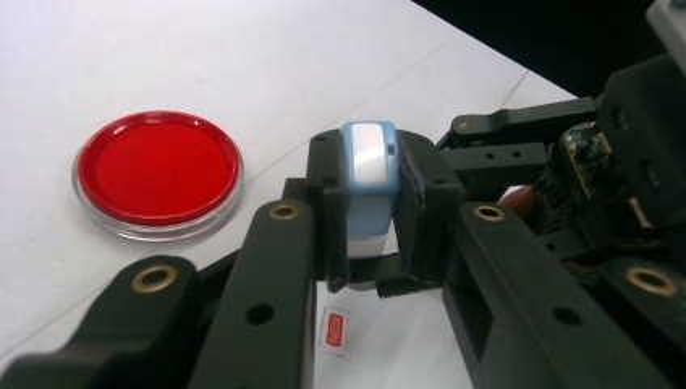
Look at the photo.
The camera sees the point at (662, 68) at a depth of 9.2cm.
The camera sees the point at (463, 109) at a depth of 32.7cm.
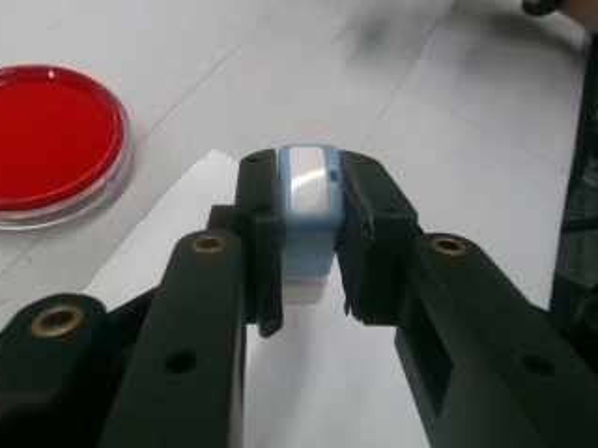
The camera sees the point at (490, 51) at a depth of 28.4cm.
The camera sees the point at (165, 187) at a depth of 17.5cm.
